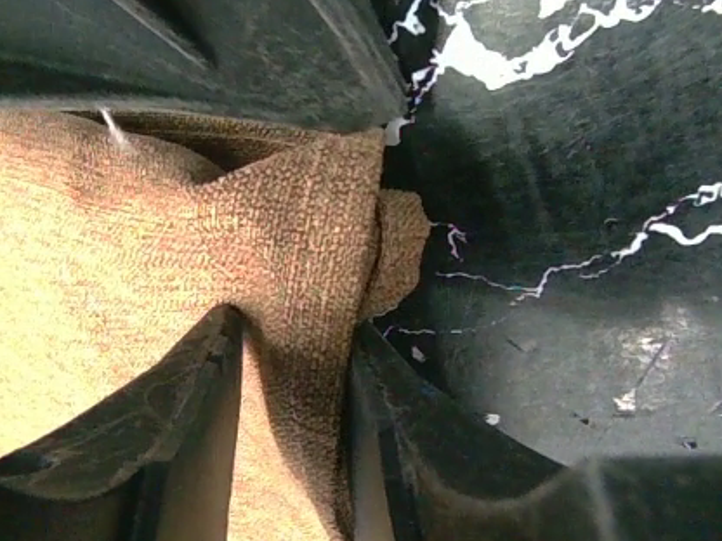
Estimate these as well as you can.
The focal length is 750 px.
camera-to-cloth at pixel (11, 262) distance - 7.3 inches
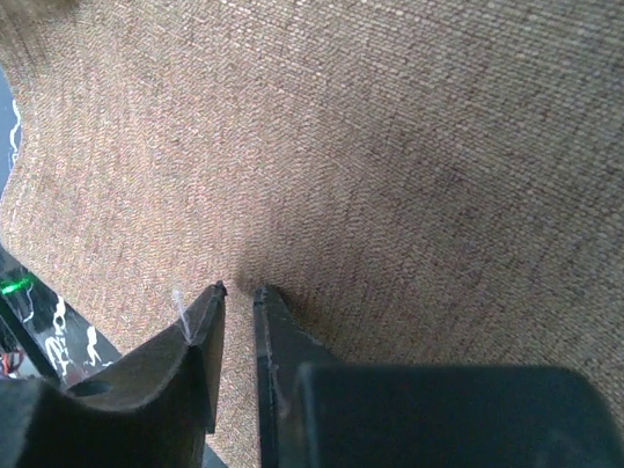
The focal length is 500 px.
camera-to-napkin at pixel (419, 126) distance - 4.0 inches
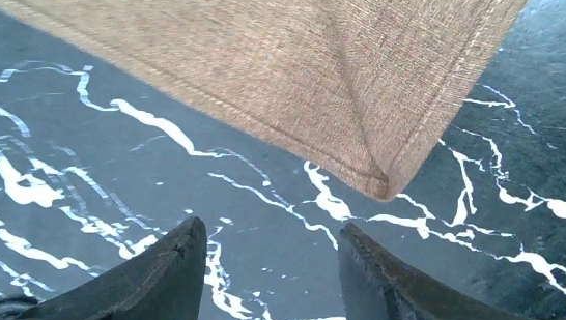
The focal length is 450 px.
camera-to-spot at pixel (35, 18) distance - 8.9 inches
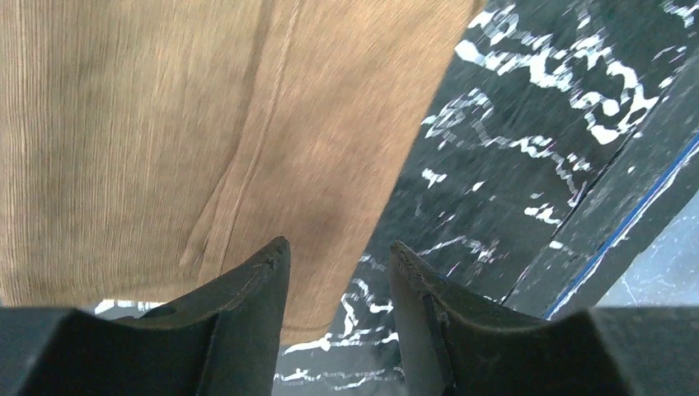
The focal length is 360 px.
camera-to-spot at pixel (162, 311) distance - 2.8 inches
